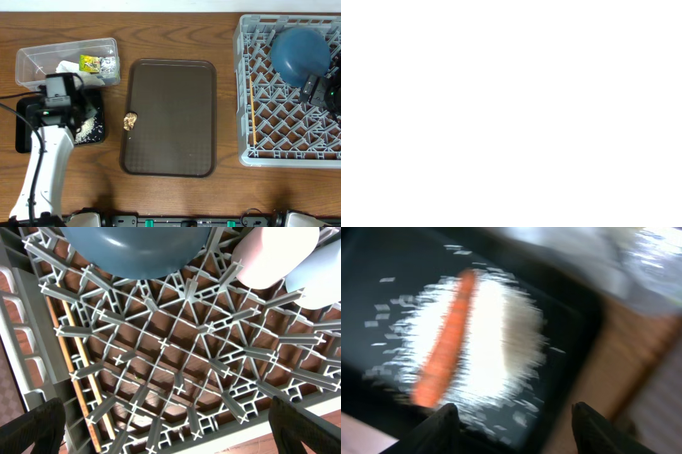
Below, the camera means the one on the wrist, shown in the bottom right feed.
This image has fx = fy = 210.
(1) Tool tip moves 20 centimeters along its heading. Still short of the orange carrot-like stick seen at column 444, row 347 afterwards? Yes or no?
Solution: no
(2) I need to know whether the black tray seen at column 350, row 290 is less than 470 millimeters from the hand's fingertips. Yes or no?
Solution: yes
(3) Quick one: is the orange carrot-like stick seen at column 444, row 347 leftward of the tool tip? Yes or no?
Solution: yes
